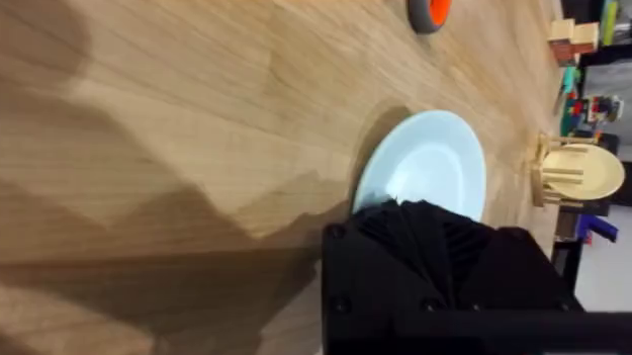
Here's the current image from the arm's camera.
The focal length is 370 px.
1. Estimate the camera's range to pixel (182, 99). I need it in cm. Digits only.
11.2
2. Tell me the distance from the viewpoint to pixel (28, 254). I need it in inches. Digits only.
3.4
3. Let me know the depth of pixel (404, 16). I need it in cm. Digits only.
21.6
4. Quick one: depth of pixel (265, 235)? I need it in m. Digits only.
0.146
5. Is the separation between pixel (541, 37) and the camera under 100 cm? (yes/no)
Yes.
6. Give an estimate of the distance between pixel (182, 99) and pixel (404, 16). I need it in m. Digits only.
0.156
